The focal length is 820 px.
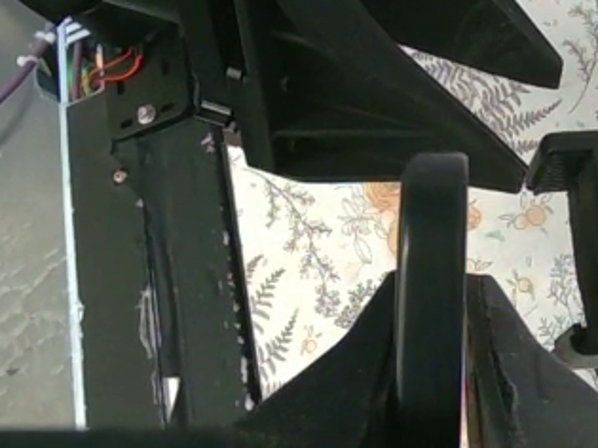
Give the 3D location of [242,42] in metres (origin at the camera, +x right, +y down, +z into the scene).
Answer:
(-0.014, -0.047, 0.215)

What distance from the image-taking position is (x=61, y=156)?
670 mm

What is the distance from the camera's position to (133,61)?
0.657 m

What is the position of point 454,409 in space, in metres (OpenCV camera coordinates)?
(0.020, 0.024, 0.104)

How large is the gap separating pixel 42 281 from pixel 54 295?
0.017 metres

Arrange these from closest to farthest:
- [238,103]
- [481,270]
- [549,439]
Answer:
[549,439] < [238,103] < [481,270]

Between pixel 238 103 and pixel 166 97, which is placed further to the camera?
pixel 166 97

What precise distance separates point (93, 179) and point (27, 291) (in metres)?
0.093

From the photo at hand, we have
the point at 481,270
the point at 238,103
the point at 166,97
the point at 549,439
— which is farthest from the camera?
the point at 166,97

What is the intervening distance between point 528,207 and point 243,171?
0.207m

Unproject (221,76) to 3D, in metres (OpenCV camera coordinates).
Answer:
(-0.021, -0.042, 0.242)

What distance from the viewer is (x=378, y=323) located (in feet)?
0.377

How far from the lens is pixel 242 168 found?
59.3 cm

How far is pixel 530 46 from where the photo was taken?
0.858ft

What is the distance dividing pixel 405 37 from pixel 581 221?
0.088 meters

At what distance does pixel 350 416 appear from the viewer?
0.084 m

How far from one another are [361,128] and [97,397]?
398mm

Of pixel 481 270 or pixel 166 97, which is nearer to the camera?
pixel 481 270

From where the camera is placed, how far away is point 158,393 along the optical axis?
565mm

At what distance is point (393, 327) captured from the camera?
10.4 cm

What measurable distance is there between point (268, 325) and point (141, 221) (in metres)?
0.133

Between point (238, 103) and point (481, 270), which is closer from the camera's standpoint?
point (238, 103)

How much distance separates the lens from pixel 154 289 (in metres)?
0.591
